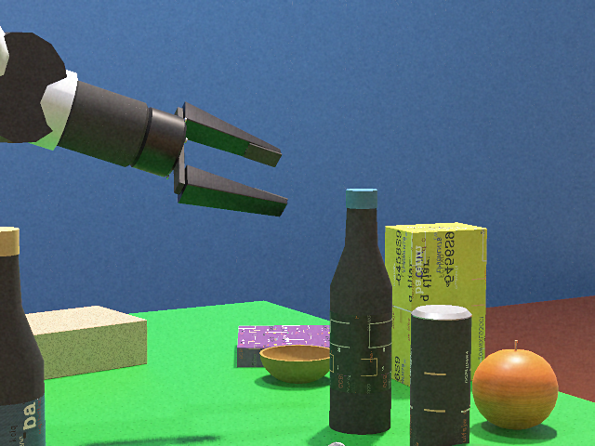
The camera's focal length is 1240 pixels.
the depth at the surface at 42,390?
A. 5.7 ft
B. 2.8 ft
B
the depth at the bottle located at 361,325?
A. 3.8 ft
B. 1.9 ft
A
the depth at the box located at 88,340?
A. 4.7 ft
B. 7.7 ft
A
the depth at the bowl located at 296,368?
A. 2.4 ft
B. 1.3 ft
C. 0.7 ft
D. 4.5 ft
D
